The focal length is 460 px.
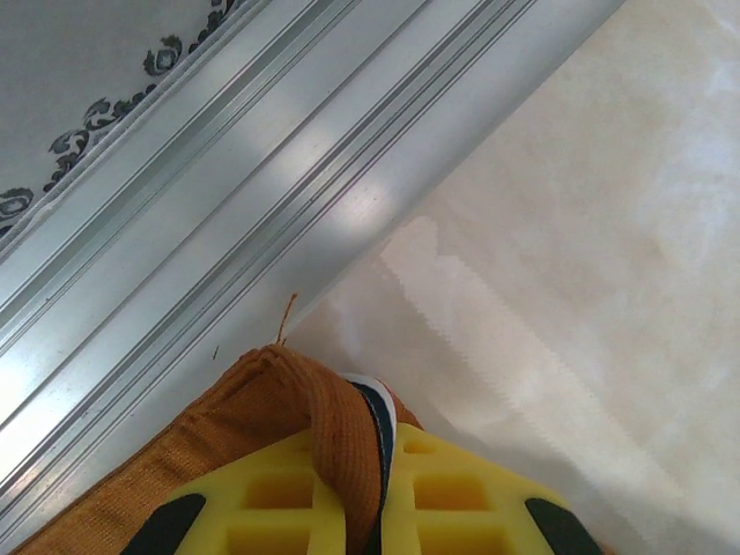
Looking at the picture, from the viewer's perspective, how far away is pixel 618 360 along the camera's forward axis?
108 mm

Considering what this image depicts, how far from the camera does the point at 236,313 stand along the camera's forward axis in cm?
10.5

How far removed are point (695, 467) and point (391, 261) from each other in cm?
9.4

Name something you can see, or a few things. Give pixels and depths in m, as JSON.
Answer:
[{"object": "aluminium rail", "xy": [289, 174], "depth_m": 0.105}]

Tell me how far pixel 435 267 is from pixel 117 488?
8.7 centimetres

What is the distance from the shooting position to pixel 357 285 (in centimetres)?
9.9

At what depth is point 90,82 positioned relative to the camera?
4.32 inches

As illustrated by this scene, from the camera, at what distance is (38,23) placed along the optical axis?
0.086m

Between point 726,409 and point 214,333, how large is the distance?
0.418 ft

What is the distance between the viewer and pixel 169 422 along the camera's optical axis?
0.102m

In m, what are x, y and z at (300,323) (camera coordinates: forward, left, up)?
(0.099, 0.013, -0.009)

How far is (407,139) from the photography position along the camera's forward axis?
0.108m

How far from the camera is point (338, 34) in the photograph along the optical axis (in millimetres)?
108

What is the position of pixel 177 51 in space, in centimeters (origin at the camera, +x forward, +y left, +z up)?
(12.6, 5.2, 6.4)

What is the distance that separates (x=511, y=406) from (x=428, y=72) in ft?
0.267
